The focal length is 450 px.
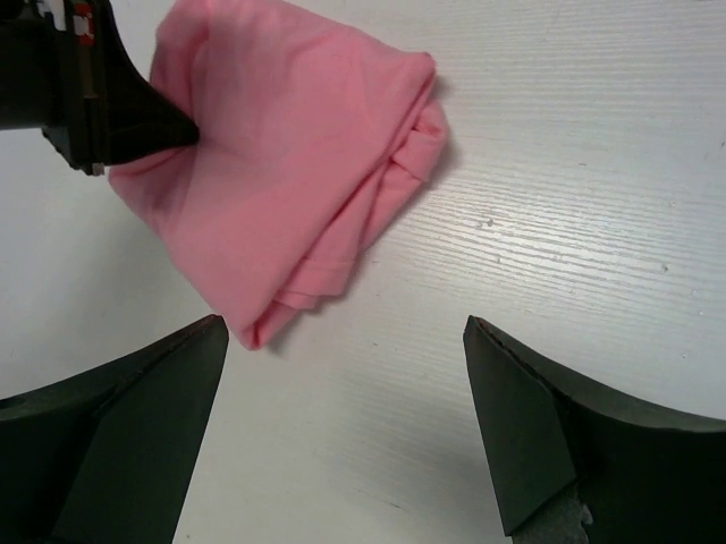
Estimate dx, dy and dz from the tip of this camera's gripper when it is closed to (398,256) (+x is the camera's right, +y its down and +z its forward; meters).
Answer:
(0.028, -0.030, 0.130)

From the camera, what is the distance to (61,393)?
82 mm

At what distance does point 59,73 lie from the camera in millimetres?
233

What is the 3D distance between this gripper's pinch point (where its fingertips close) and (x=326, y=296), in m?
0.151

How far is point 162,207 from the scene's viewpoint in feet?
1.087

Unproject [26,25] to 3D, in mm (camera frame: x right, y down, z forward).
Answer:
(-176, -133, 230)

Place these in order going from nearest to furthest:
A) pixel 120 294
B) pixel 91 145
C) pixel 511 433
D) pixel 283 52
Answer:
pixel 511 433 < pixel 91 145 < pixel 283 52 < pixel 120 294

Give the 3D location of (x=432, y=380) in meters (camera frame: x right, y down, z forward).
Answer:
(0.041, 0.060, 0.263)

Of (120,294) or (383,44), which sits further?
(120,294)

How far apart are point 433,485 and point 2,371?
45.7 centimetres

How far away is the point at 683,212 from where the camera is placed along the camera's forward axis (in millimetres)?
218

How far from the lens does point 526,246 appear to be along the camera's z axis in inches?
9.74

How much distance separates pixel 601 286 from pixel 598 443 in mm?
185

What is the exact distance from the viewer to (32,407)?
0.073 metres

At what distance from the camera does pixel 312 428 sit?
0.963ft

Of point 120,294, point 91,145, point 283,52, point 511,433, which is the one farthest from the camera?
point 120,294

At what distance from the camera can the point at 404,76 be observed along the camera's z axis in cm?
26.0

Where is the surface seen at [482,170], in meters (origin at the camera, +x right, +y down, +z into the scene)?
(0.070, -0.064, 0.262)

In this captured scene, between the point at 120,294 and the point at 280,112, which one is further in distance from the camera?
the point at 120,294

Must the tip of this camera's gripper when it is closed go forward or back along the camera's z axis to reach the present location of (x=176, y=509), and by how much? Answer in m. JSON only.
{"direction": "back", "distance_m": 0.037}

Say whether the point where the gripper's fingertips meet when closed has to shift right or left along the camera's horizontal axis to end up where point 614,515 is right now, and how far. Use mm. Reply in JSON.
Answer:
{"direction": "right", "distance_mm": 44}

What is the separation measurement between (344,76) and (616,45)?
0.511ft

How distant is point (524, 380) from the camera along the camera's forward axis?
0.097 meters

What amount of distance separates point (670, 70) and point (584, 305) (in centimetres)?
12.8

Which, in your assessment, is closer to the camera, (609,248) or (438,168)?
(609,248)

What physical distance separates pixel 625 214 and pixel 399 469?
19.1cm

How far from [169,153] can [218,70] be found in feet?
0.233
